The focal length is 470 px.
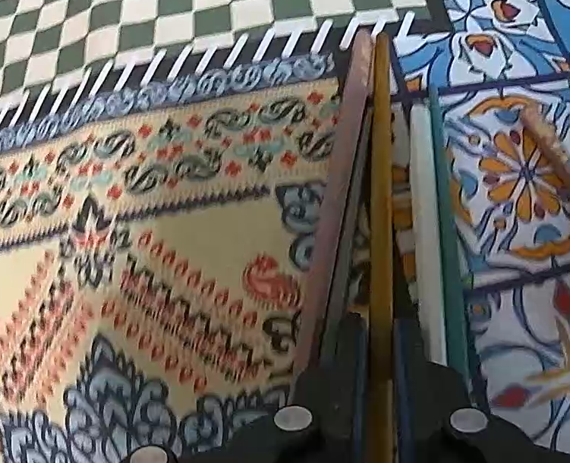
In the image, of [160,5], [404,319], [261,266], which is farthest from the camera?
[160,5]

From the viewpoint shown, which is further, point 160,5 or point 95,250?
point 160,5

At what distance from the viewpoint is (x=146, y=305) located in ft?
0.439

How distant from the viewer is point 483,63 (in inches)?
5.59

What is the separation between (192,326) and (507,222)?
0.098m

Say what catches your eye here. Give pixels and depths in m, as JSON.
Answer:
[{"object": "yellow-brown chopstick", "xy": [380, 194], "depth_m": 0.128}, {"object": "dark brown chopstick", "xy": [333, 194], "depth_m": 0.135}]

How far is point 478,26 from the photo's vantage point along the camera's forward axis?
0.485ft

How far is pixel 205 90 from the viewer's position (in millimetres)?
150

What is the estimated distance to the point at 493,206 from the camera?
13.1 centimetres

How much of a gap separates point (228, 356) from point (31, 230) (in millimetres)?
81

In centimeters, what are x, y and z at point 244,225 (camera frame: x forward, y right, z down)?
(13.7, -1.2, -0.2)

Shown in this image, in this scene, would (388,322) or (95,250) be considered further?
(95,250)

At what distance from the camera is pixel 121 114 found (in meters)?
0.150

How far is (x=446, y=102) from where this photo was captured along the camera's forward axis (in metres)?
0.140

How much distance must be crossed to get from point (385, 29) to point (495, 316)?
103mm

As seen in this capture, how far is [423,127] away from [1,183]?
151 mm

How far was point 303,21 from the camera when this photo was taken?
0.153 m

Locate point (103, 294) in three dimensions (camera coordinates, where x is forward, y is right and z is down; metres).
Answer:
(0.135, -0.056, 0.019)
